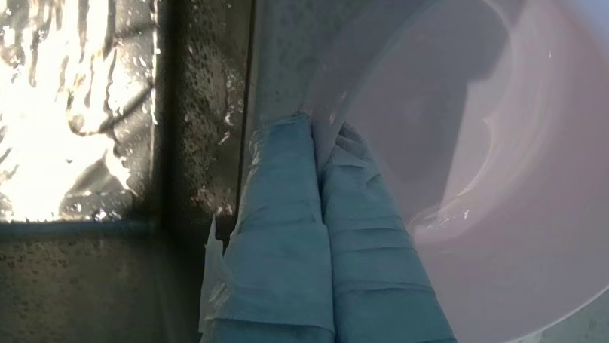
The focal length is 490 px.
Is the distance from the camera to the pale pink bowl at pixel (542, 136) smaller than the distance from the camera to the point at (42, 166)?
Yes.
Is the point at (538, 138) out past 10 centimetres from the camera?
Yes.
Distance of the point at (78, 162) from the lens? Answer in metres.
0.365 metres.
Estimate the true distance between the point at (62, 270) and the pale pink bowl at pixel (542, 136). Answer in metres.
0.307 metres.
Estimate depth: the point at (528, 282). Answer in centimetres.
19.4 centimetres.
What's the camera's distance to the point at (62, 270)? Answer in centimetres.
33.1 centimetres.
